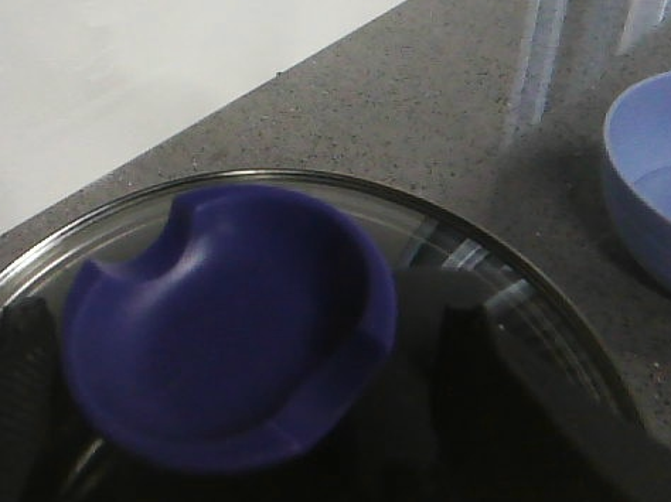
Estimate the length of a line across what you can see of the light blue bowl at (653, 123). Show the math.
Physical span ≈ 10.4 cm
Opposite edges: (652, 78), (652, 273)
Span in pixels = 273 - 78 = 195 px
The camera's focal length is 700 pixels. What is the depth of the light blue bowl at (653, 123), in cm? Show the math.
Distance = focal length * physical span / span in pixels = 700 * 10.4 / 195 = 37.3 cm
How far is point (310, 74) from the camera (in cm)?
51.7
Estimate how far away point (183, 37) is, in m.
0.441
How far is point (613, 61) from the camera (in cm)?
50.2
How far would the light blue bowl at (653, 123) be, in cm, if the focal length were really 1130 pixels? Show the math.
Distance = focal length * physical span / span in pixels = 1130 * 10.4 / 195 = 60.3 cm
